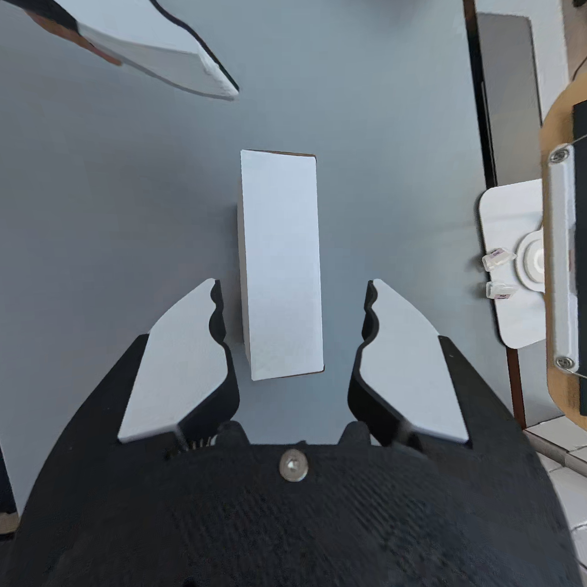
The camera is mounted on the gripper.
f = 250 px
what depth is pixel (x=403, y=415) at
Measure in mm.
63 millimeters or so.
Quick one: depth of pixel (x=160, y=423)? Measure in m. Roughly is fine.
It's about 0.06 meters away.
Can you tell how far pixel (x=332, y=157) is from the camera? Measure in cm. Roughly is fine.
Its depth is about 29 centimeters.
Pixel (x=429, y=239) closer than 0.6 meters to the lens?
yes
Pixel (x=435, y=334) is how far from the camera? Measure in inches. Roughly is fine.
Roughly 3 inches.
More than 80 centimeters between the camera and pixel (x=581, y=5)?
yes
